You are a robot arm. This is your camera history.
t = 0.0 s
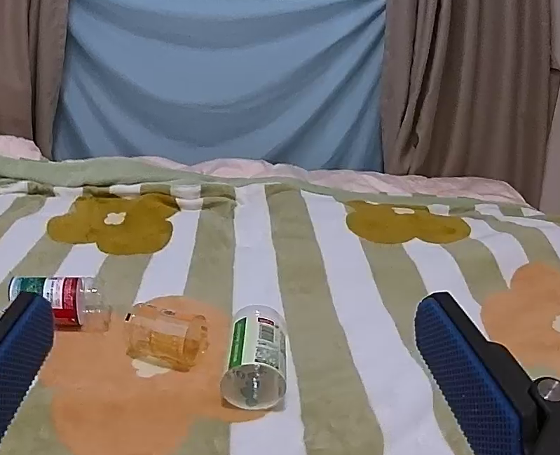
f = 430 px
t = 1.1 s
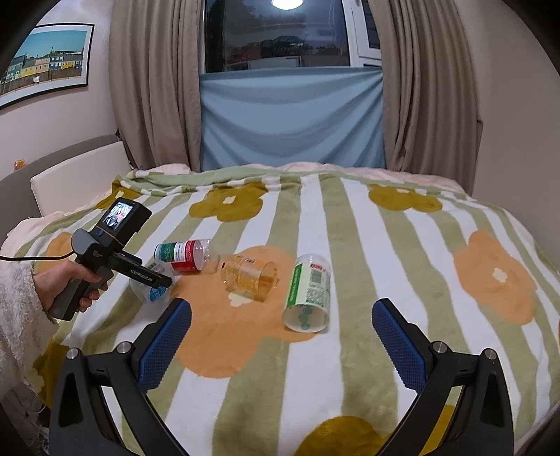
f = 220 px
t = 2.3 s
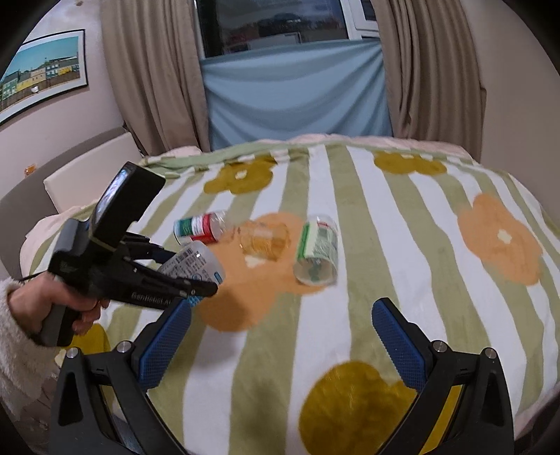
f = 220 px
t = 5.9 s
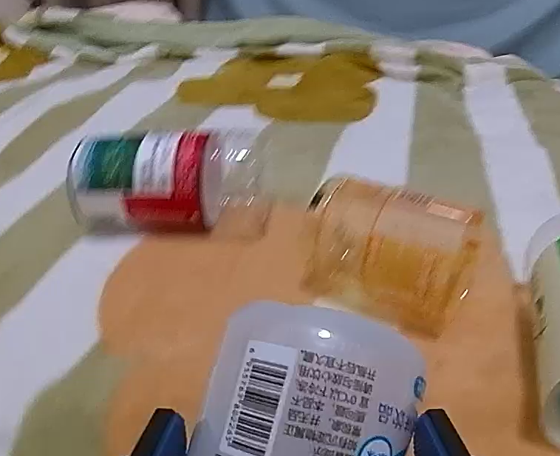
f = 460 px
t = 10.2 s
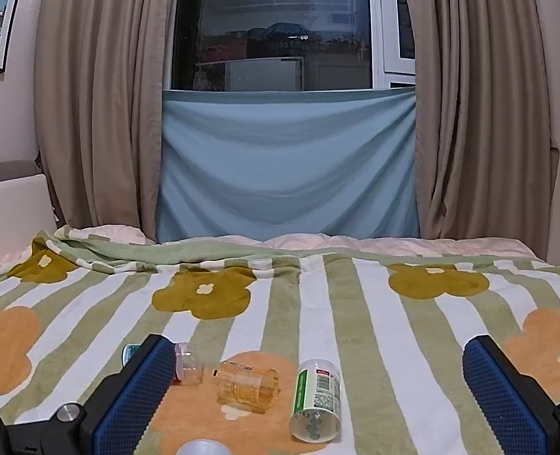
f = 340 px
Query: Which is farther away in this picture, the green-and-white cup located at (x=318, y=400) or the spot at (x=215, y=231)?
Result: As for the green-and-white cup located at (x=318, y=400) and the spot at (x=215, y=231), the farther away is the spot at (x=215, y=231).
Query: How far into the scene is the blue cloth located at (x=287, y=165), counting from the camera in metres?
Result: The camera depth at the blue cloth located at (x=287, y=165) is 1.335 meters.
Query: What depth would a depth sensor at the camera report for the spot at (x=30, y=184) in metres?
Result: The spot at (x=30, y=184) is at a depth of 1.062 meters.
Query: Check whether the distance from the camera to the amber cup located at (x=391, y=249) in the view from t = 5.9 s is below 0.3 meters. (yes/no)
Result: yes
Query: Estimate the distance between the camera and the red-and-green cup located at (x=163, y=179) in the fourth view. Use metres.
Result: The depth of the red-and-green cup located at (x=163, y=179) in the fourth view is 0.260 meters.
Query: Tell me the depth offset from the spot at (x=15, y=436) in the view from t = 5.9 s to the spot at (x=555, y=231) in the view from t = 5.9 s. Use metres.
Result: Depth-wise, the spot at (x=555, y=231) in the view from t = 5.9 s exceeds the spot at (x=15, y=436) in the view from t = 5.9 s by 0.041 meters.
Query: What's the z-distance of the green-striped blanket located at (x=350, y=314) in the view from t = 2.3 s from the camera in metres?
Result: In camera coordinates, the green-striped blanket located at (x=350, y=314) in the view from t = 2.3 s has a depth of 0.264 meters.
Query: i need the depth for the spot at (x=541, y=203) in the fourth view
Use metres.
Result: Seen from the camera, the spot at (x=541, y=203) in the fourth view lies at a depth of 0.326 meters.
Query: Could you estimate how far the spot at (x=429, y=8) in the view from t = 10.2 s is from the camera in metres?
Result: The spot at (x=429, y=8) in the view from t = 10.2 s is at a depth of 0.981 meters.
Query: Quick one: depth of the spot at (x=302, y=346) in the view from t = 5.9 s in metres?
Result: From where the picture was taken, the spot at (x=302, y=346) in the view from t = 5.9 s is about 0.098 meters away.
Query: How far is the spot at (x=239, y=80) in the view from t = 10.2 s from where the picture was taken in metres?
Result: The z-distance from the camera to the spot at (x=239, y=80) in the view from t = 10.2 s is 1.339 meters.
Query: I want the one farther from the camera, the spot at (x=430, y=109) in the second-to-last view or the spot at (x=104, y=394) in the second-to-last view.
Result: Of the two, the spot at (x=430, y=109) in the second-to-last view and the spot at (x=104, y=394) in the second-to-last view, the farther is the spot at (x=430, y=109) in the second-to-last view.
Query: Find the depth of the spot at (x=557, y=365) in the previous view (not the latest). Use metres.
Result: The picture puts the spot at (x=557, y=365) in the previous view (not the latest) at a depth of 0.135 meters.
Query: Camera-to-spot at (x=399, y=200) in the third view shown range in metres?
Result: The camera is separated from the spot at (x=399, y=200) in the third view shown by 0.442 meters.
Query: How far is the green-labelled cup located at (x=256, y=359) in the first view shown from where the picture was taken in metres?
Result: The green-labelled cup located at (x=256, y=359) in the first view shown appears at a camera distance of 0.383 meters.
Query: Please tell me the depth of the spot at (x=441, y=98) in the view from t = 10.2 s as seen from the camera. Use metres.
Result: Looking through the camera, the spot at (x=441, y=98) in the view from t = 10.2 s is about 1.069 meters away.
